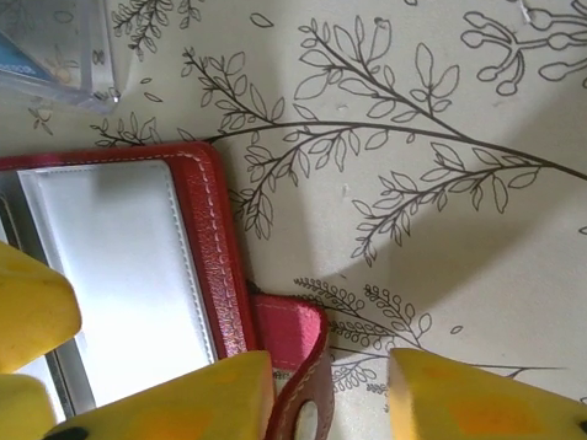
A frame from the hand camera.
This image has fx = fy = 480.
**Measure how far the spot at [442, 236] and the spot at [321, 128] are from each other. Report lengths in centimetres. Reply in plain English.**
Measured point to point, the spot at [442, 236] and the spot at [321, 128] are 3.4 centimetres apart.

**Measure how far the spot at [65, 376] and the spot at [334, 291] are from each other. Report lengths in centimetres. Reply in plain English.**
Measured point to point, the spot at [65, 376] and the spot at [334, 291] are 11.1 centimetres apart.

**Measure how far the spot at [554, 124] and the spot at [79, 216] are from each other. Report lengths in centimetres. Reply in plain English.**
Measured point to point, the spot at [554, 124] and the spot at [79, 216] are 12.3 centimetres apart.

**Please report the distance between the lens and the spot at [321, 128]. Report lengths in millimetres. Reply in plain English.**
Seen from the camera, the spot at [321, 128] lies at a depth of 102 millimetres.

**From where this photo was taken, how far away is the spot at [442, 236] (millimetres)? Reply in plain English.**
In this image, the depth of the spot at [442, 236] is roughly 97 millimetres.

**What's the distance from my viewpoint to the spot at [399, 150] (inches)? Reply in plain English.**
The range from the camera to the spot at [399, 150] is 3.8 inches.

